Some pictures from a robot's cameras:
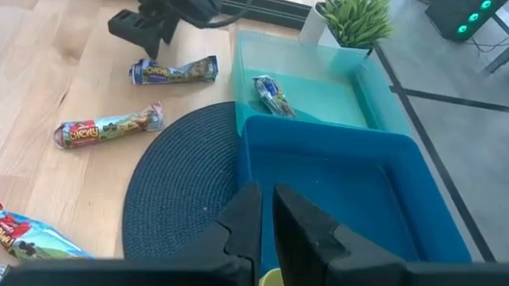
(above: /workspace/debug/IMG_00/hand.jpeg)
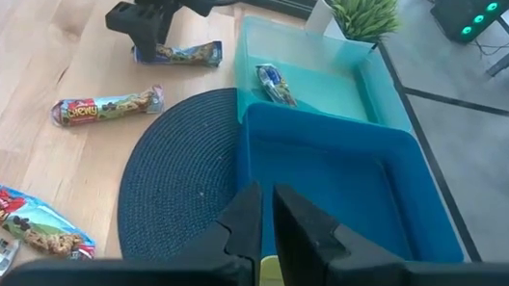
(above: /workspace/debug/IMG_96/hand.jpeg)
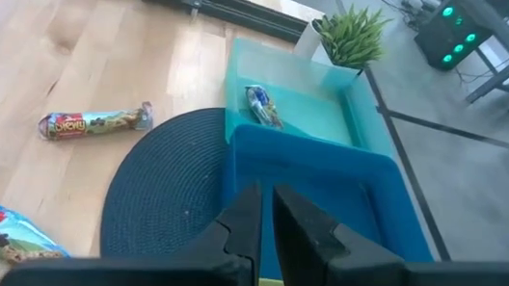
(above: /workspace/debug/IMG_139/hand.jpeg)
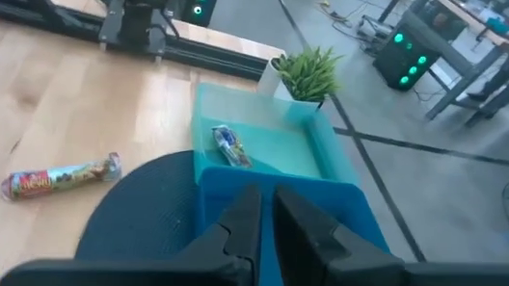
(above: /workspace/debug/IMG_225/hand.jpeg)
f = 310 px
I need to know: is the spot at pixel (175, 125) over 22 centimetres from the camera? yep
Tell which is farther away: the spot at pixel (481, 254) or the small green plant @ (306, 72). the spot at pixel (481, 254)
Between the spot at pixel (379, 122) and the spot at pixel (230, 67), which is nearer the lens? the spot at pixel (230, 67)
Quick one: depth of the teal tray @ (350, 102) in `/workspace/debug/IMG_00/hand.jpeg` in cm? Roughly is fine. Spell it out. sixty centimetres
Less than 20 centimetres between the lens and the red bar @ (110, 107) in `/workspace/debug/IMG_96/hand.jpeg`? nope
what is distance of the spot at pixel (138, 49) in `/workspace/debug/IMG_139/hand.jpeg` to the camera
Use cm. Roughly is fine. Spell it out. fifty-one centimetres
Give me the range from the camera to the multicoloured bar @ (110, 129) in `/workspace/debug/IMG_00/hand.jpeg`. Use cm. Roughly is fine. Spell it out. thirty-eight centimetres
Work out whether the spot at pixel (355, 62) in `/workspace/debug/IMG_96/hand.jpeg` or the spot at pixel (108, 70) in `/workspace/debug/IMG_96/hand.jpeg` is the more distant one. the spot at pixel (355, 62) in `/workspace/debug/IMG_96/hand.jpeg`
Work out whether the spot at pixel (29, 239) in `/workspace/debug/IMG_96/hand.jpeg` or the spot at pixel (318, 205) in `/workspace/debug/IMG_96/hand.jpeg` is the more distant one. the spot at pixel (318, 205) in `/workspace/debug/IMG_96/hand.jpeg`
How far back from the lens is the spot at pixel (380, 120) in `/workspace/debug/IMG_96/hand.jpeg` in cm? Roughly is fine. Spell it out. fifty-three centimetres
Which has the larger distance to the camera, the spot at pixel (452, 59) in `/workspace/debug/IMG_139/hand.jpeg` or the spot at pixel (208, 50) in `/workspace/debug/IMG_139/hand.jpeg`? the spot at pixel (452, 59) in `/workspace/debug/IMG_139/hand.jpeg`
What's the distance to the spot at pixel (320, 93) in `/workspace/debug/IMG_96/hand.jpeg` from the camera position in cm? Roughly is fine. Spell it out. fifty-seven centimetres
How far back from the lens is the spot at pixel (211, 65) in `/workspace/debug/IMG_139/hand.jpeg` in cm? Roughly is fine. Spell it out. fifty-seven centimetres
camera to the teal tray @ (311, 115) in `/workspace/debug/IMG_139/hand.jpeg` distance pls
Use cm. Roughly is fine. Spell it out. fifty-nine centimetres
